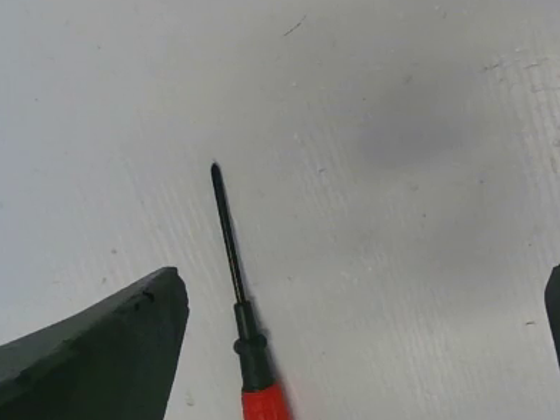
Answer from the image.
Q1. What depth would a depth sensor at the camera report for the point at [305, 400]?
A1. 12.4 inches, roughly.

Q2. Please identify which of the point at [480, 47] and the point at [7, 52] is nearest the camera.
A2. That's the point at [480, 47].

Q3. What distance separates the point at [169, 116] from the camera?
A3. It's 12.1 inches away.

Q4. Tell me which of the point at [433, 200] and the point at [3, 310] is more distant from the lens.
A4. The point at [3, 310] is deeper.

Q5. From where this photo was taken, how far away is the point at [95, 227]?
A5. The depth is 12.9 inches.

